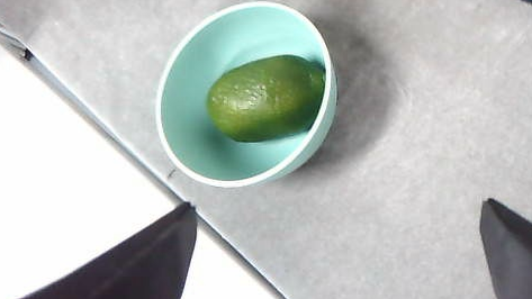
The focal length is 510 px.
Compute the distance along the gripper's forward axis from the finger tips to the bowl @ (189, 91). 0.215 metres
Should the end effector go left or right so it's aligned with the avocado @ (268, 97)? left
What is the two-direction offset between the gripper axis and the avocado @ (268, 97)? left by 0.043 metres and down by 0.040 metres
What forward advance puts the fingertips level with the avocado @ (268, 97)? 0.182 metres
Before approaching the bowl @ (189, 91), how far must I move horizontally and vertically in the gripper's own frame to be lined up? left by 0.101 metres and down by 0.049 metres
